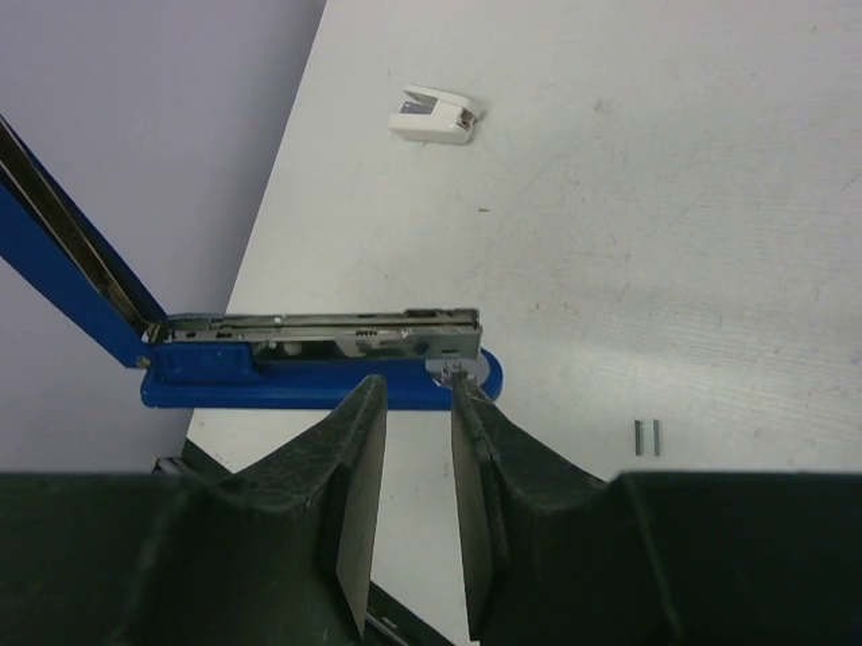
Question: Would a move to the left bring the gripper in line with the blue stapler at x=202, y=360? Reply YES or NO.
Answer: YES.

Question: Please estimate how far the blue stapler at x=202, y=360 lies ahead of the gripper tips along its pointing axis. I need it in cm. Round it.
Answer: About 4 cm along the axis.

